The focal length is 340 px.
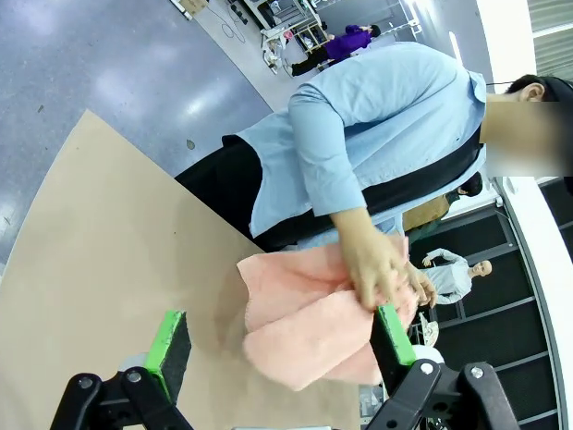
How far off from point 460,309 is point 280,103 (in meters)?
3.850

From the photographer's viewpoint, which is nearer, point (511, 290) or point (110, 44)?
point (110, 44)

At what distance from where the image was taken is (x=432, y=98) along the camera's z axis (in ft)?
1.816

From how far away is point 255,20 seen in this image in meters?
3.957

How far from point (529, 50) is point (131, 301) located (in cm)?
479.0

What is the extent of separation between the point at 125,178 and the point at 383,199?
0.499 metres

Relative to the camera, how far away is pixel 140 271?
49.1 centimetres

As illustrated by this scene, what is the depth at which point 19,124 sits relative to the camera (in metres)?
1.078

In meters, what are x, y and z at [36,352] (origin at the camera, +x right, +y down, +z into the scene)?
(-0.301, 0.164, 0.297)

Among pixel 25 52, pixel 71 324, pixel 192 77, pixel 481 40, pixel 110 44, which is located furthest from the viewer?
pixel 481 40

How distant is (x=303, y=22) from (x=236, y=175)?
4370 mm

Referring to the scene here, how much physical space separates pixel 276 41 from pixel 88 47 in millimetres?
3069

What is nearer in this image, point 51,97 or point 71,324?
point 71,324

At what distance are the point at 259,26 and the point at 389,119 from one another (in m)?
4.277

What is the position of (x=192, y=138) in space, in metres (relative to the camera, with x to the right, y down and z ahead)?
(-0.632, -0.520, 2.163)

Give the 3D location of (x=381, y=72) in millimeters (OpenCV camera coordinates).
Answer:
(166, -249, 535)

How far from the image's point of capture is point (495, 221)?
4648 millimetres

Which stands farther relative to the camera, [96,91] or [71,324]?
[96,91]

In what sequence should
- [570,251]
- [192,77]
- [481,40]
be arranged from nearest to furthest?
[192,77], [481,40], [570,251]

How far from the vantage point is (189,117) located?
219.8cm

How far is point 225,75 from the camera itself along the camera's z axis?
2856mm

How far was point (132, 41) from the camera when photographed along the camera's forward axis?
1.851 meters

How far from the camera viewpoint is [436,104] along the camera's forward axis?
0.555 meters
